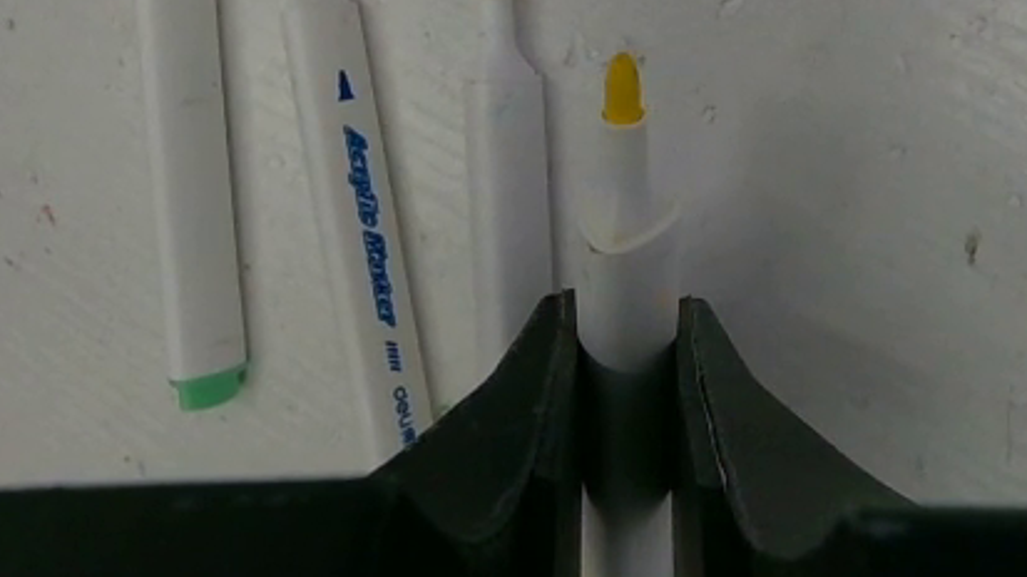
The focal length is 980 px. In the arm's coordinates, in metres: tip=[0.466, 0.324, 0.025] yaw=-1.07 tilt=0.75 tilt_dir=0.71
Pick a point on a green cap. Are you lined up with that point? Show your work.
Green cap: pixel (200, 394)
Going straight down, the gripper lands at: (627, 267)
Offset right in the picture ≈ -0.075 m
Offset up in the picture ≈ -0.026 m
Picture right, in the arm's axes = (cos(yaw), sin(yaw)) = (cos(-1.07), sin(-1.07)) = (0.480, -0.877)
Picture up, in the arm's axes = (-sin(yaw), cos(yaw)) = (0.877, 0.480)
Move = offset right × picture right + offset up × picture up = -0.075 × (0.480, -0.877) + (-0.026) × (0.877, 0.480) = (-0.059, 0.053) m
Target = tip + move = (0.466, 0.324) + (-0.059, 0.053) = (0.407, 0.377) m
Length of the move = √((-0.059)² + 0.053²) = 0.079 m
Lined up (within 0.02 m)? 0.079 ≥ 0.02, so no
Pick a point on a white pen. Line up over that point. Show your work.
White pen: pixel (331, 83)
Going straight down, the gripper lands at: (627, 267)
Offset right in the picture ≈ -0.048 m
Offset up in the picture ≈ 0.027 m
Picture right, in the arm's axes = (cos(yaw), sin(yaw)) = (cos(-1.07), sin(-1.07)) = (0.480, -0.877)
Picture up, in the arm's axes = (-sin(yaw), cos(yaw)) = (0.877, 0.480)
Move = offset right × picture right + offset up × picture up = -0.048 × (0.480, -0.877) + 0.027 × (0.877, 0.480) = (0.001, 0.055) m
Target = tip + move = (0.466, 0.324) + (0.001, 0.055) = (0.467, 0.379) m
Length of the move = √(0.001² + 0.055²) = 0.055 m
Lined up before moving (within 0.02 m)? 0.055 ≥ 0.02, so no
